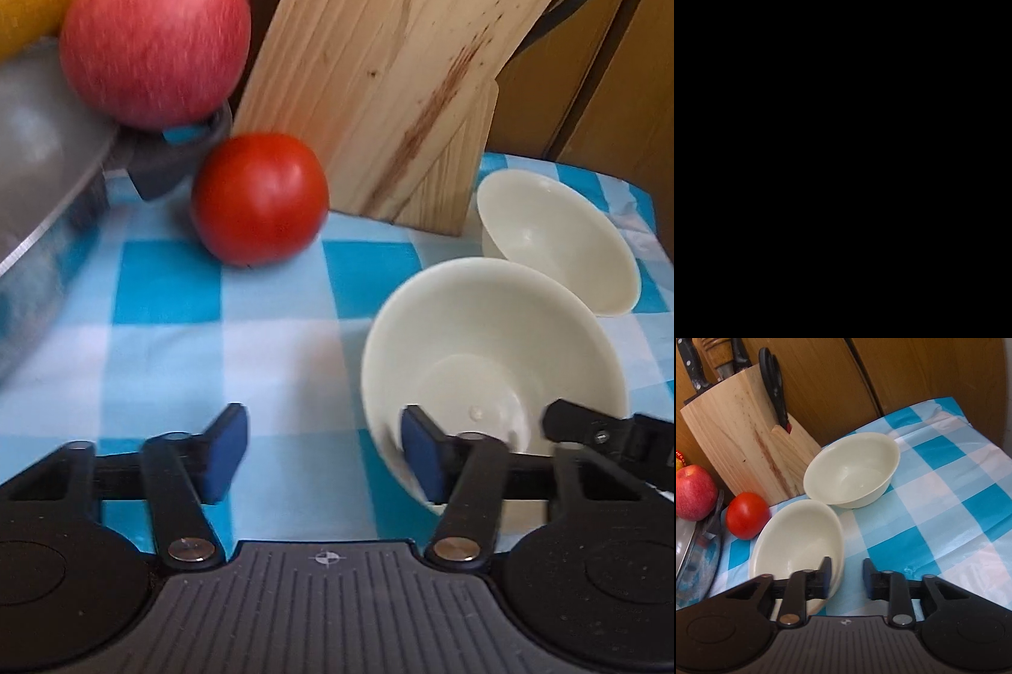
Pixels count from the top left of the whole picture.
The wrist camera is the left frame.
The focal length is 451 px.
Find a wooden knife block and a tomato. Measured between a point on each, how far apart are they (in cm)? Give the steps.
Wooden knife block: at (406, 56), depth ~ 18.4 cm
Tomato: at (262, 201), depth ~ 19.3 cm
Difference across the image ~ 9.6 cm
Depth difference = 19.3 - 18.4 = 0.9 cm
Distance = sqrt(difference across the image**2 + depth difference**2) = sqrt(9.6**2 + 0.9**2) = 9.6 cm
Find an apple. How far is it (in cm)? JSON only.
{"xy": [154, 32], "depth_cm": 12.3}
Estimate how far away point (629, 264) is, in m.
0.23
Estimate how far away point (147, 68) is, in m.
0.13
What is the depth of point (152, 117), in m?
0.15
